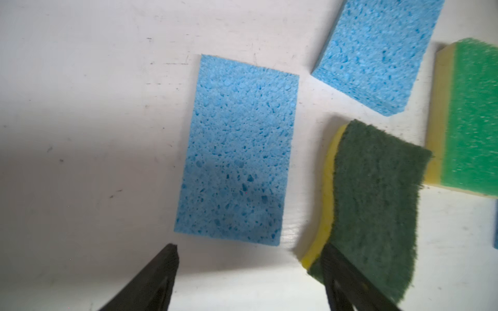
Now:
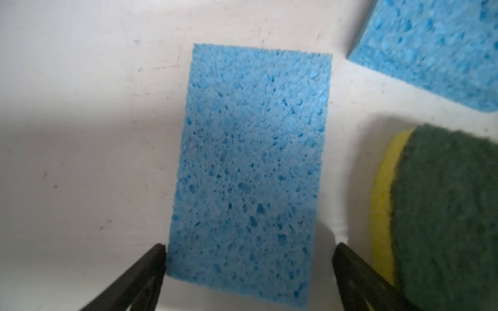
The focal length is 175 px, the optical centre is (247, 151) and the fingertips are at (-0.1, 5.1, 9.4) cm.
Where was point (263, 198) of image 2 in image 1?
[252, 171]
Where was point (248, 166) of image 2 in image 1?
[242, 148]
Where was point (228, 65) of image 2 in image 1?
[228, 74]
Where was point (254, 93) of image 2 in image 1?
[247, 96]
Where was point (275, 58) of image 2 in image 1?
[262, 73]
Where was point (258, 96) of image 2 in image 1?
[250, 98]
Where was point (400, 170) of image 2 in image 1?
[340, 146]
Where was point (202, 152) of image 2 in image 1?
[207, 137]
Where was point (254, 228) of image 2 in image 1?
[245, 192]
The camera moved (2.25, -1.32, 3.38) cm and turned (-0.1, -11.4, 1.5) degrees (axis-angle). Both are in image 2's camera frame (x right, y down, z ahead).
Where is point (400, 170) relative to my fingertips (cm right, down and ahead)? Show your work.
In image 1: (340, 146)
Lens distortion: small
Corrected for the turn = (340, 146) rotated by (0.1, 11.4, -1.5) degrees = (390, 142)
Disparity in y = 142 - 170 = -28 px
Pixels from centre = 142 - 151 = -9 px
Depth = (focal length * move down - pixels from centre * move ahead) / disparity = (175 * (-1.32) - (-9) * 3.38) / (-28) = (-231 - (-30.42)) / (-28) = -200.58 / (-28) = 7.2 cm
Right of the camera = (x - centre x) * depth / focal length = (400 - 247) * 7.2 / 175 = 6.3 cm
Down from the camera = (y - centre y) * depth / focal length = (170 - 151) * 7.2 / 175 = 0.8 cm
From the fingertips = (right, down, depth) - fingertips = (6.3, 0.8, 7.2) - (-0.1, 5.1, 9.4) = (6.4, -4.3, -2.2) cm
Would closing now pinch that exact spot? no
